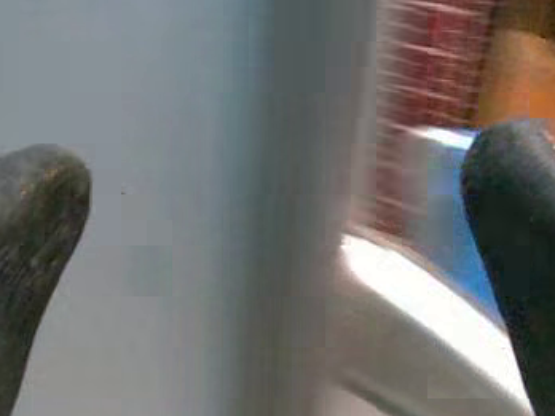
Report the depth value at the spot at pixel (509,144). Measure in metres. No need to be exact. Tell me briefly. The spot at pixel (509,144) is at a depth of 0.09 m.
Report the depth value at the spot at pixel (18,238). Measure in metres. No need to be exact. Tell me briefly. The spot at pixel (18,238) is at a depth of 0.07 m.
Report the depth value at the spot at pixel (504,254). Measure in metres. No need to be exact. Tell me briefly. The spot at pixel (504,254) is at a depth of 0.09 m.
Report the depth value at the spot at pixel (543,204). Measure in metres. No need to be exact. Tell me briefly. The spot at pixel (543,204) is at a depth of 0.08 m.
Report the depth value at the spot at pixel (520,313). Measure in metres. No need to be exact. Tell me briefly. The spot at pixel (520,313) is at a depth of 0.09 m.
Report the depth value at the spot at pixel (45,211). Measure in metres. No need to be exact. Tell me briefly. The spot at pixel (45,211) is at a depth of 0.08 m.
